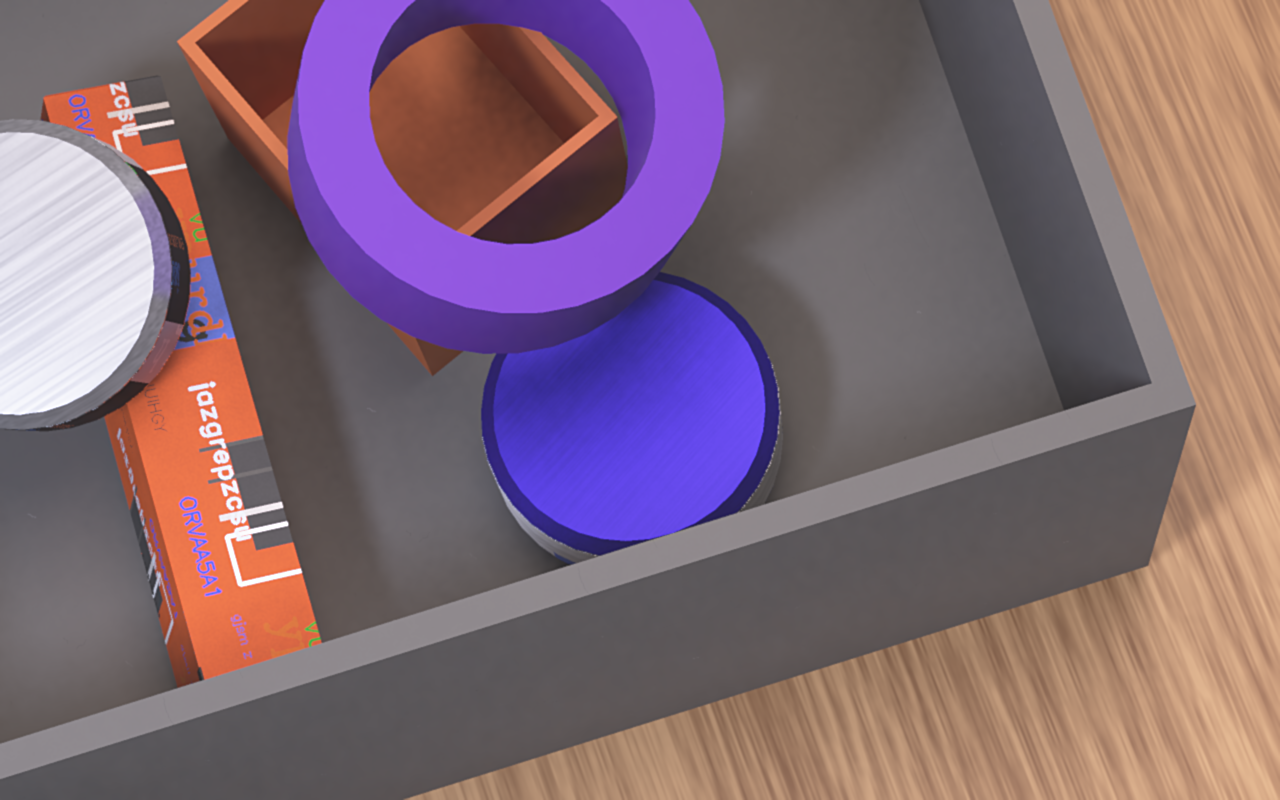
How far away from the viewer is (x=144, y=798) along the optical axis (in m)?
0.91

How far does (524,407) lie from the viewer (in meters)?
1.00

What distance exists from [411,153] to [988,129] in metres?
0.18

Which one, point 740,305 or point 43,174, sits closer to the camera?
point 43,174

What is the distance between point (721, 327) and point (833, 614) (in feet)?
0.32

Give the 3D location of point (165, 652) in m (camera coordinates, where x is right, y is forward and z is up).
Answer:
(-0.137, 1.026, -0.073)

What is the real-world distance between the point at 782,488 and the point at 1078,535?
10.8 cm

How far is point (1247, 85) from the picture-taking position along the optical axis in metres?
1.05

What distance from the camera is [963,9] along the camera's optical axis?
0.98 metres

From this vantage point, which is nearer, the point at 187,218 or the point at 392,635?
the point at 392,635

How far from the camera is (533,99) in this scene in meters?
1.05

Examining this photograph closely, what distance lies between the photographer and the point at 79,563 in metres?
1.03

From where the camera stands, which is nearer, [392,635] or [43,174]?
[392,635]

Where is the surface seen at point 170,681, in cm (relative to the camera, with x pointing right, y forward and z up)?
(-13.6, 102.4, -8.1)

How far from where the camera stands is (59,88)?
107.7cm

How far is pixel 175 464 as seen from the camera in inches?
39.00

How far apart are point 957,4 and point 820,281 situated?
10.1cm
